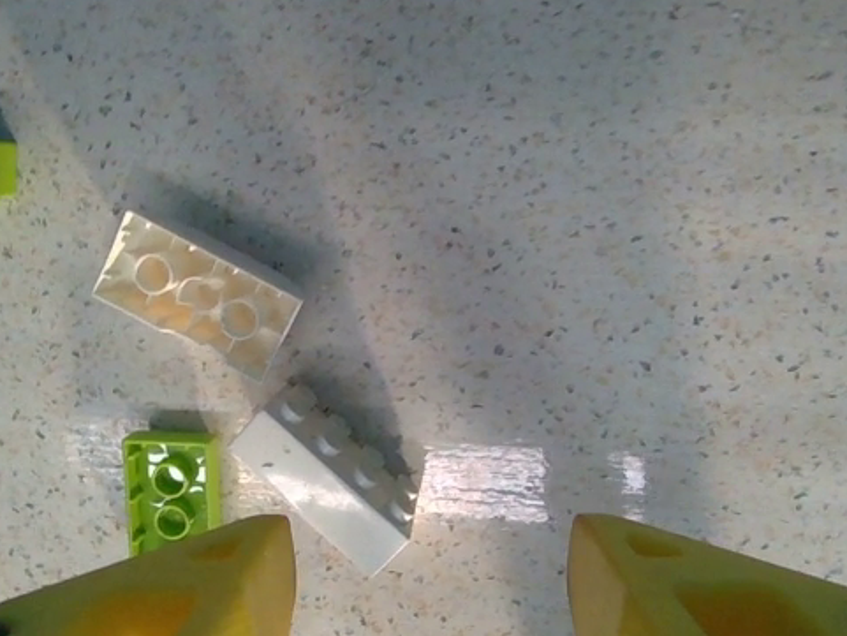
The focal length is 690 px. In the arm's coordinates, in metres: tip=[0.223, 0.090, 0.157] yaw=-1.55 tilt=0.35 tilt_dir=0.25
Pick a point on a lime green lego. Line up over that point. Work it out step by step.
Lime green lego: pixel (173, 485)
Where the gripper would land: (462, 341)
Offset right in the image: about -0.105 m
Offset up in the image: about -0.053 m
Image right, in the arm's axes = (cos(yaw), sin(yaw)) = (cos(-1.55), sin(-1.55)) = (0.021, -1.000)
Image up, in the arm's axes = (-sin(yaw), cos(yaw)) = (1.000, 0.021)
Move = offset right * image right + offset up * image up = -0.105 * (0.021, -1.000) + (-0.053) * (1.000, 0.021) = (-0.055, 0.104) m
New position = tip + move = (0.223, 0.090) + (-0.055, 0.104) = (0.168, 0.194) m
Length of the move = sqrt((-0.055)^2 + 0.104^2) = 0.118 m
Lined up before the move (within 0.02 m)? 0.118 >= 0.02, so no
